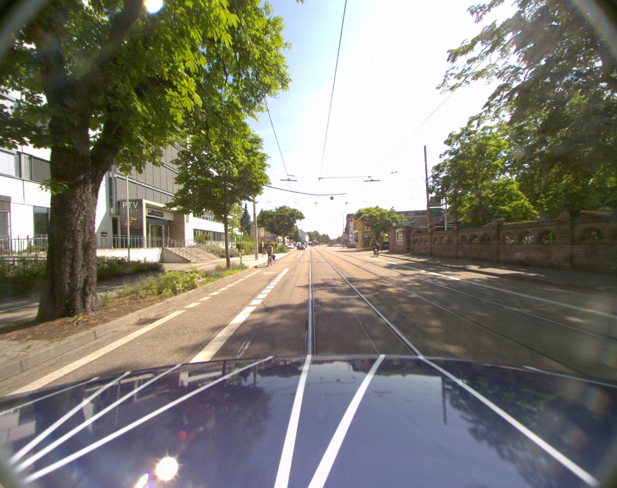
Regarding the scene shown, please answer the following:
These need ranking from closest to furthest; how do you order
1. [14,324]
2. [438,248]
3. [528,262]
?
[14,324]
[528,262]
[438,248]

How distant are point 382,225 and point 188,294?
39.2m

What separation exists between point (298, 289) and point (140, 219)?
17965mm

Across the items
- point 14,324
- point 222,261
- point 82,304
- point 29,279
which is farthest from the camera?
point 222,261

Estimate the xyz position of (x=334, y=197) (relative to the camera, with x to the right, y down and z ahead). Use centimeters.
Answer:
(240, -479, 2144)

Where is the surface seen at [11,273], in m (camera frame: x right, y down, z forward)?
(-9.92, 0.88, 7.19)

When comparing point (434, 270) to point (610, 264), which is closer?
point (610, 264)

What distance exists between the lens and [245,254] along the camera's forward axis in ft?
97.5

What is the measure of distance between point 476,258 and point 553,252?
182 inches

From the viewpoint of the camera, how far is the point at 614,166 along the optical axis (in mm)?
11439

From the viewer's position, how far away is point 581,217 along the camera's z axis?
10348 millimetres

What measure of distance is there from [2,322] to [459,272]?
1701 cm

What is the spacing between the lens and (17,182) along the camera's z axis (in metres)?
12.6

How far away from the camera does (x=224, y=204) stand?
12.2 meters

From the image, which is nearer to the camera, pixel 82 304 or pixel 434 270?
pixel 82 304

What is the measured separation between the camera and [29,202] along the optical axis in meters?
13.1

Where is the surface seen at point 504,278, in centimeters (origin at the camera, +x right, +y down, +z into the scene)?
(853, 139, 951)

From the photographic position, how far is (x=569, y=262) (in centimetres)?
916

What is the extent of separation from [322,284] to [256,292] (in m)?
2.61

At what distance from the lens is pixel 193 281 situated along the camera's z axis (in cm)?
754

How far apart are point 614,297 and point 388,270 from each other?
7951 millimetres

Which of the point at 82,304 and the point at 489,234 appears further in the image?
the point at 489,234

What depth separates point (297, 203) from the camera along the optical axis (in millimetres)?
21536
